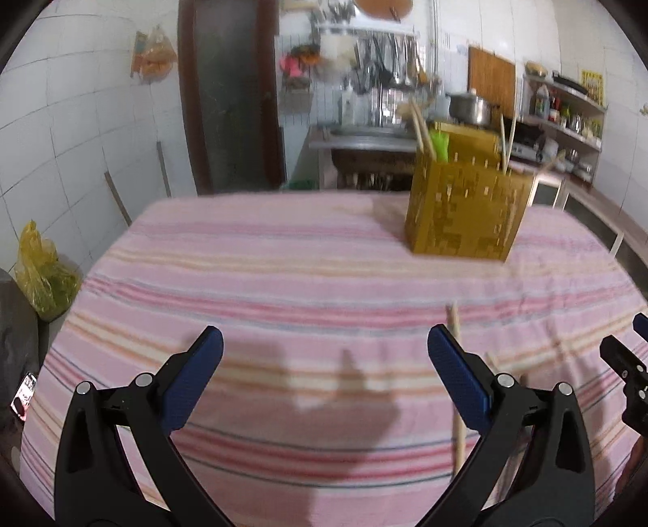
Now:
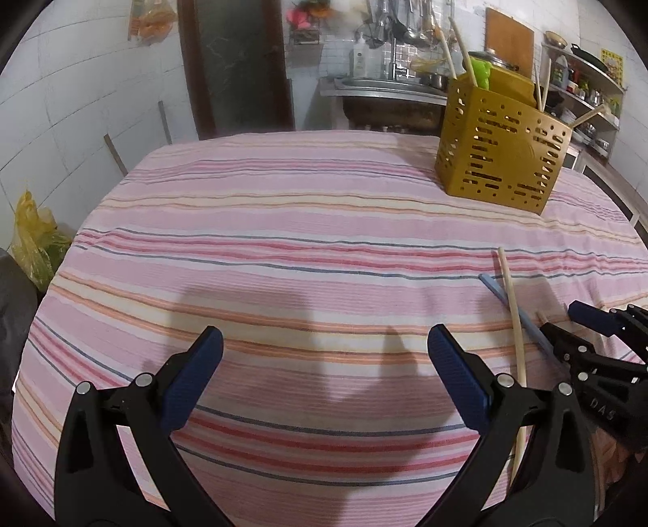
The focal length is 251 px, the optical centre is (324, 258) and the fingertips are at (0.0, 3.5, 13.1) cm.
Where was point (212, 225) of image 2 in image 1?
[209, 286]
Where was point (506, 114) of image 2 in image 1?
[464, 178]
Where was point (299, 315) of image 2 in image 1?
[279, 363]
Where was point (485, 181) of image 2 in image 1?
[447, 239]
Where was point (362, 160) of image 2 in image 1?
[338, 225]
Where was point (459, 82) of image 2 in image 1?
[422, 155]
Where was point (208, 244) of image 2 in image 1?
[207, 302]
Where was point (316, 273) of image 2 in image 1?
[293, 330]
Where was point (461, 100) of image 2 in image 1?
[424, 170]
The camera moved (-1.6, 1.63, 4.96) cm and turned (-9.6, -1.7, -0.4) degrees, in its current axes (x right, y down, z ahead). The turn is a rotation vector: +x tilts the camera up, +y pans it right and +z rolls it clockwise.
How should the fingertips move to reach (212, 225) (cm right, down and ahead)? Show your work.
Same point in image 1: (209, 286)
Lens distortion: too large to triangulate
Depth by eye ~ 21.5 cm
Right of the camera ~ -10.3 cm
Down from the camera ~ -3.0 cm
From the fingertips = (right, down, depth) - fingertips = (-10.3, -3.0, 21.5) - (0.0, 3.5, 13.1) = (-10.3, -6.5, 8.4) cm
If I closed now, would that point be between the fingertips? no
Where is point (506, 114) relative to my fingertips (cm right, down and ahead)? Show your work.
Same point in image 1: (464, 178)
Lens distortion: too large to triangulate
Depth by eye ~ 16.9 cm
Right of the camera ~ 18.3 cm
Down from the camera ~ -14.4 cm
From the fingertips = (right, down, depth) - fingertips = (18.3, -14.4, 16.9) - (0.0, 3.5, 13.1) = (18.3, -17.9, 3.8) cm
If I closed now, would that point be between the fingertips? no
